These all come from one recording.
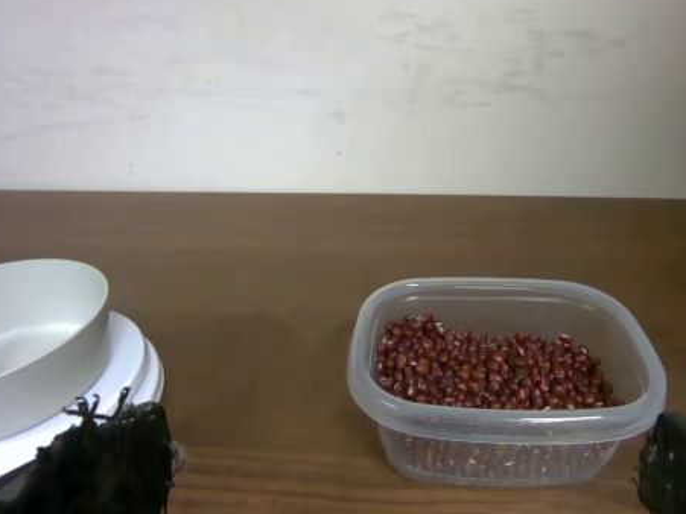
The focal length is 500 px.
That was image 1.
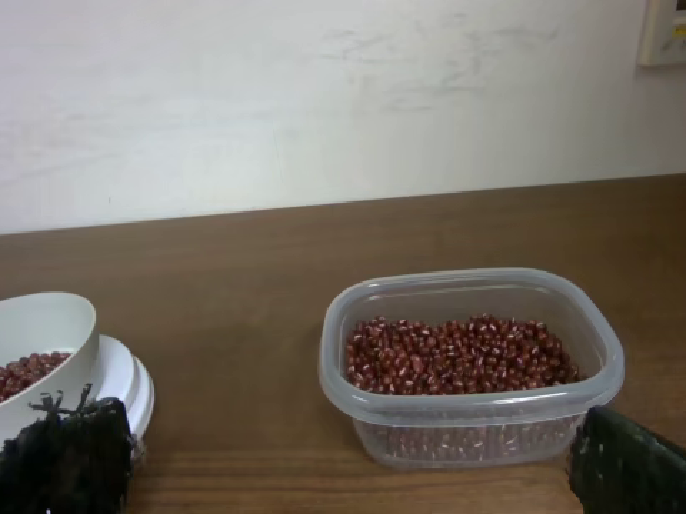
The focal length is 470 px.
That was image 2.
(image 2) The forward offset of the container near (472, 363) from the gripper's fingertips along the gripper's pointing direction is sixteen centimetres.
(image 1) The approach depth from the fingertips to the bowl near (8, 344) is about eighteen centimetres.
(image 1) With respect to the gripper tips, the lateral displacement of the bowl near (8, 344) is twenty-five centimetres left.
